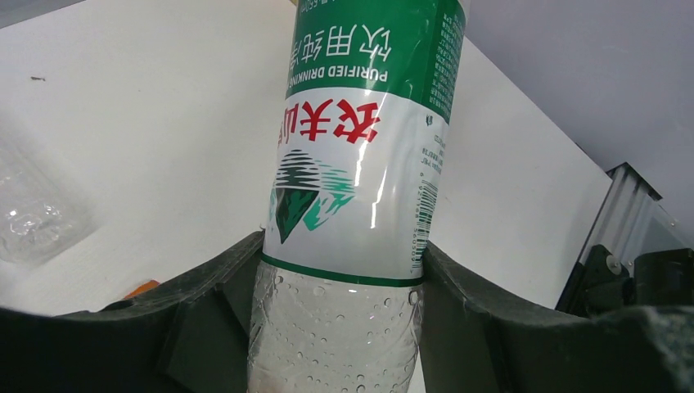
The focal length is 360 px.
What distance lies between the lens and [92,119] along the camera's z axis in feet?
1.226

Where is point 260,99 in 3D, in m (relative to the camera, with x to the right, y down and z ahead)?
(-0.116, -0.128, 0.450)

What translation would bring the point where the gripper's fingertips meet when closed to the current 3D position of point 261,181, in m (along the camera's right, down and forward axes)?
(-0.100, -0.039, 0.262)

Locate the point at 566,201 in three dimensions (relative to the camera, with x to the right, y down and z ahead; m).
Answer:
(0.350, 0.001, 0.574)

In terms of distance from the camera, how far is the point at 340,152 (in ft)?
0.344

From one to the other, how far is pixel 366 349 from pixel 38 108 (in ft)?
1.431

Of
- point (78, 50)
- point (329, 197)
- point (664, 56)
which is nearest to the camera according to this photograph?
point (329, 197)

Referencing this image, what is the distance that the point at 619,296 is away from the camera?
450 mm

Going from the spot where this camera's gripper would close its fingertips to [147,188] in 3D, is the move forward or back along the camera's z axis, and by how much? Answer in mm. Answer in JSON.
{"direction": "forward", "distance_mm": 218}

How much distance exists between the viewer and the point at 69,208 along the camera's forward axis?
337 millimetres

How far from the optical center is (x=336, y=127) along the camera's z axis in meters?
0.105

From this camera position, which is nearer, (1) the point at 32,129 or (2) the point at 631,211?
(1) the point at 32,129

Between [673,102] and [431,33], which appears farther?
[673,102]

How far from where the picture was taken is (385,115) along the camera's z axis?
0.105 metres

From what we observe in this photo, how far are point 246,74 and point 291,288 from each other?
41.4cm

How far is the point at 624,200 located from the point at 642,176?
77 millimetres

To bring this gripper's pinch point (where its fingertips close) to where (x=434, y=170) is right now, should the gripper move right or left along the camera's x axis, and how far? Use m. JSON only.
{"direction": "right", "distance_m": 0.032}

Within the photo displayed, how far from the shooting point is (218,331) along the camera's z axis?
0.277 ft

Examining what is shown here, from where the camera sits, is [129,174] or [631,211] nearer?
[129,174]

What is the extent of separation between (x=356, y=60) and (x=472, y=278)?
69 millimetres

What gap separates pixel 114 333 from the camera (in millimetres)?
49

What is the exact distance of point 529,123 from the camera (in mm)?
613

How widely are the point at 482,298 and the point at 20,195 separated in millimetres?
420

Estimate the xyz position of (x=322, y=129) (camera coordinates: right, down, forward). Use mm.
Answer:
(-9, -21, 106)

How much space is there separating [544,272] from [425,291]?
0.479 metres

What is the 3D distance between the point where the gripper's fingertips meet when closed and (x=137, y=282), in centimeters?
27.8

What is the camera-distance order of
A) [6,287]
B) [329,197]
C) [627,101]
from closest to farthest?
1. [329,197]
2. [6,287]
3. [627,101]
